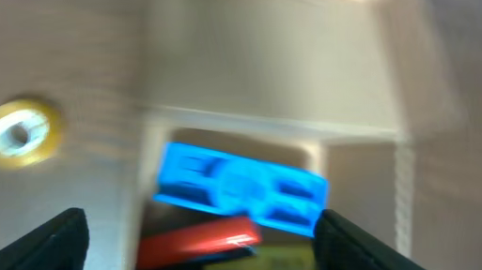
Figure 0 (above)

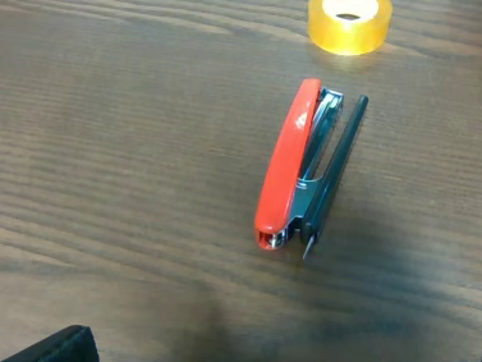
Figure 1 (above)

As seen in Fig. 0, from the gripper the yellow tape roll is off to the left.
